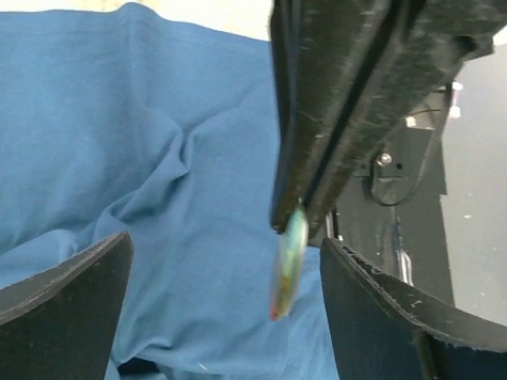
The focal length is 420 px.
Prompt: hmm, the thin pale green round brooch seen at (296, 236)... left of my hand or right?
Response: Right

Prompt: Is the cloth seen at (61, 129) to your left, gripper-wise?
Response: Yes

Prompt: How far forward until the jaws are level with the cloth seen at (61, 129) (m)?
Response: Approximately 0.159 meters

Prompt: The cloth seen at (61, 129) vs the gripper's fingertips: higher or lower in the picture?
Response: Higher

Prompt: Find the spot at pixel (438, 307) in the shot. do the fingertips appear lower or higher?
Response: Higher

